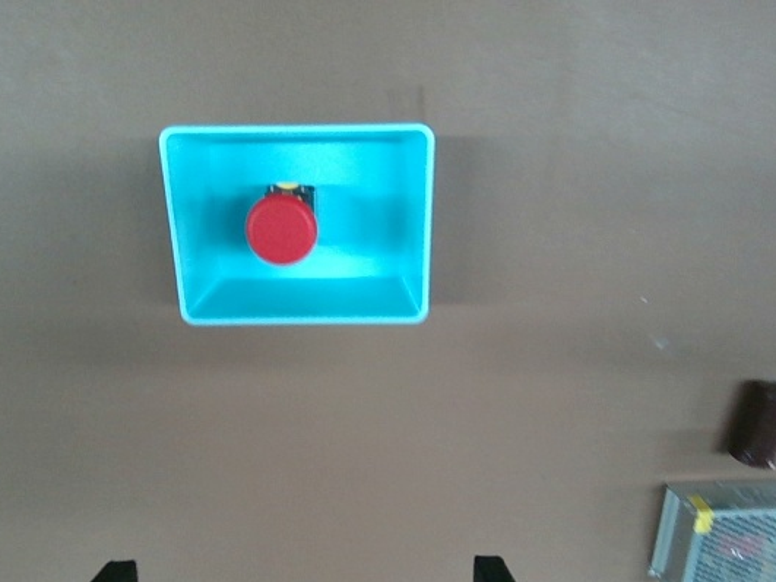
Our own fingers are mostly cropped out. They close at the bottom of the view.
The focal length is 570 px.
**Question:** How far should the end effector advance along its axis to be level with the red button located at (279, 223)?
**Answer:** about 14.7 cm

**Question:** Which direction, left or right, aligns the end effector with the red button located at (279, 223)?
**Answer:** left

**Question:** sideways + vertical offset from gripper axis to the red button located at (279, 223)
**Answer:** 2.4 cm left, then 12.1 cm up

